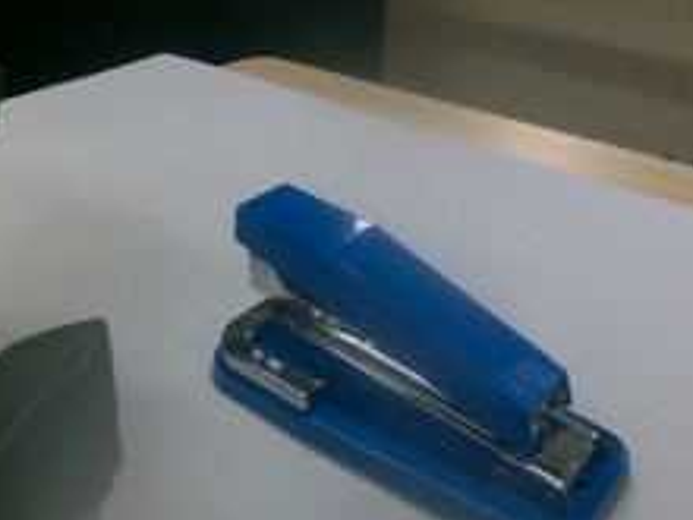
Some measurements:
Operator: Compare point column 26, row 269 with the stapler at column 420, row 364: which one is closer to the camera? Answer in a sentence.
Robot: The nearer to the camera, of point column 26, row 269 and the stapler at column 420, row 364, is the stapler at column 420, row 364.
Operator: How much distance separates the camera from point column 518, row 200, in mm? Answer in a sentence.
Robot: Seen from the camera, point column 518, row 200 lies at a depth of 338 millimeters.
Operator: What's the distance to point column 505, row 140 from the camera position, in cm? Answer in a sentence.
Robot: The range from the camera to point column 505, row 140 is 45.8 centimeters.
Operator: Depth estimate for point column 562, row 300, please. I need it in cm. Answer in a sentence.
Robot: The camera is separated from point column 562, row 300 by 26.6 centimeters.
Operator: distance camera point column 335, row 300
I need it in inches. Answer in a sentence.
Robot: From the lens, point column 335, row 300 is about 7.8 inches away.
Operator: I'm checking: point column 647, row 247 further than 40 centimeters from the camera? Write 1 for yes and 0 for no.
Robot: 0
